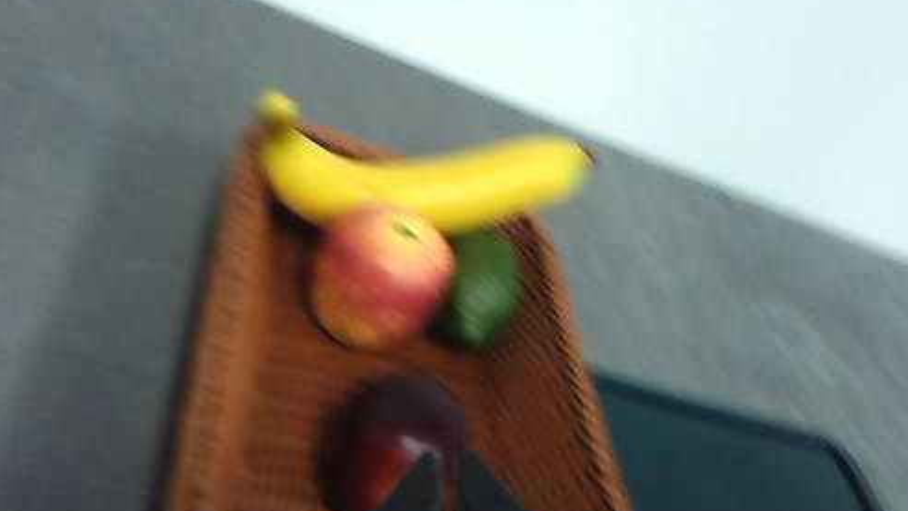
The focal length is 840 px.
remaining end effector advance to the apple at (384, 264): 27.3 centimetres.
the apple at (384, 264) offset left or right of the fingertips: Left 3.2 centimetres.
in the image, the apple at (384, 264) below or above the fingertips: Above.
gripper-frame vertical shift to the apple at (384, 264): Down 6.5 centimetres.
